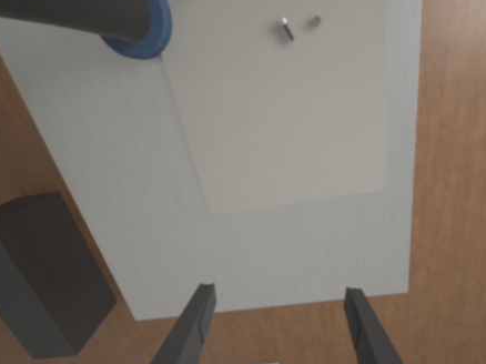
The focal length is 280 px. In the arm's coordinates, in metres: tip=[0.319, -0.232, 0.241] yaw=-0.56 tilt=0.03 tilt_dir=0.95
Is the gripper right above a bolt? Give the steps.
Bolt: pixel (286, 28)
Going straight down, the gripper lands at: (282, 163)
Gap right in the image ≈ 0.001 m
Gap up in the image ≈ 0.167 m
Image right, in the arm's axes = (cos(yaw), sin(yaw)) = (cos(-0.56), sin(-0.56)) = (0.847, -0.531)
Image up, in the arm's axes = (-sin(yaw), cos(yaw)) = (0.531, 0.847)
Move = gap right × image right + gap up × image up = 0.001 × (0.847, -0.531) + 0.167 × (0.531, 0.847) = (0.090, 0.141) m
New position = tip + move = (0.319, -0.232) + (0.090, 0.141) = (0.409, -0.091) m
Length of the move = √(0.090² + 0.141²) = 0.167 m
Lined up (within 0.02 m)? 0.167 ≥ 0.02, so no
